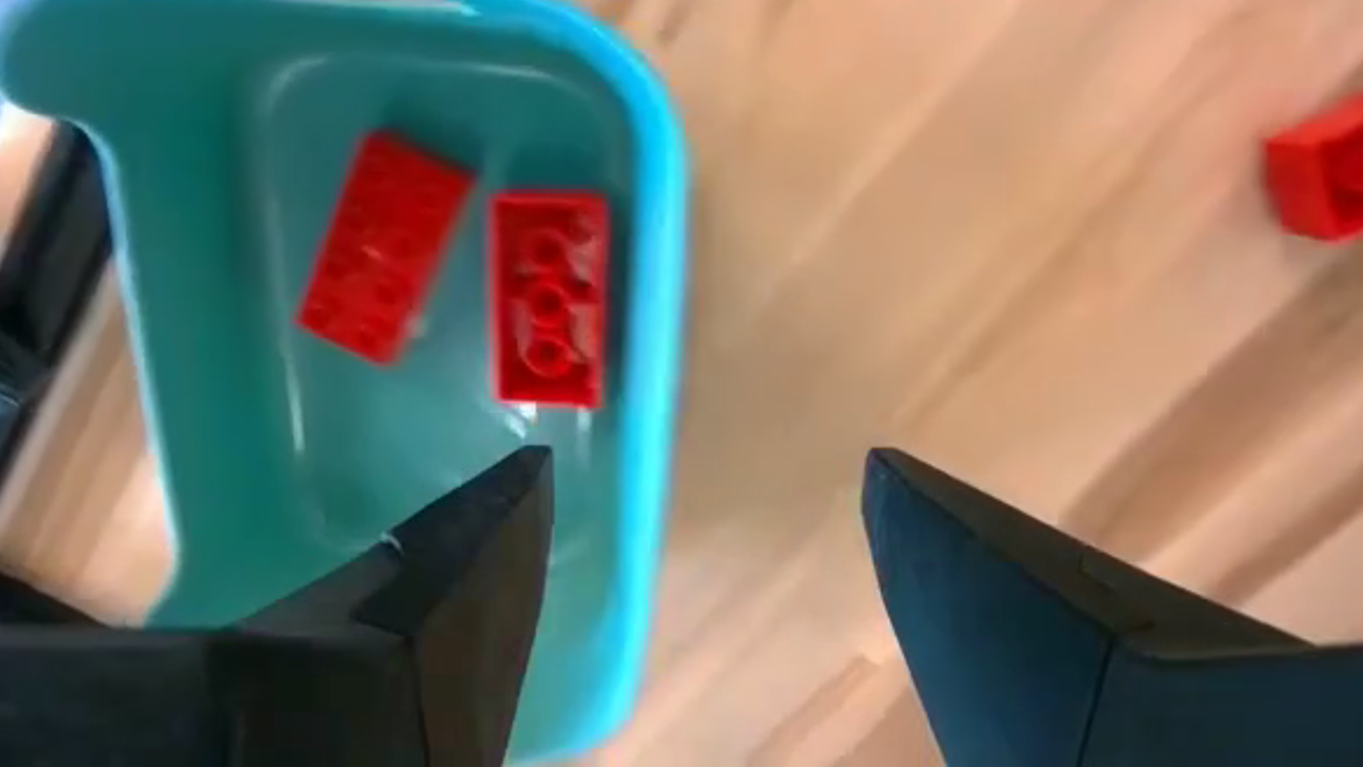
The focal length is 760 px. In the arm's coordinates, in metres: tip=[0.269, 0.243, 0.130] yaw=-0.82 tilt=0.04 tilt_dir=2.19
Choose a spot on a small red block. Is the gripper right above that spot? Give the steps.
Small red block: at (1329, 159)
Where the gripper would land: (705, 266)
Offset right in the image ≈ 0.175 m
Offset up in the image ≈ 0.035 m
Image right, in the arm's axes = (cos(yaw), sin(yaw)) = (cos(-0.82), sin(-0.82)) = (0.682, -0.731)
Image up, in the arm's axes = (-sin(yaw), cos(yaw)) = (0.731, 0.682)
Move = offset right * image right + offset up * image up = 0.175 * (0.682, -0.731) + 0.035 * (0.731, 0.682) = (0.145, -0.104) m
New position = tip + move = (0.269, 0.243) + (0.145, -0.104) = (0.414, 0.139) m
Length of the move = sqrt(0.145^2 + (-0.104)^2) = 0.178 m
Lined up (within 0.02 m)? 0.178 >= 0.02, so no
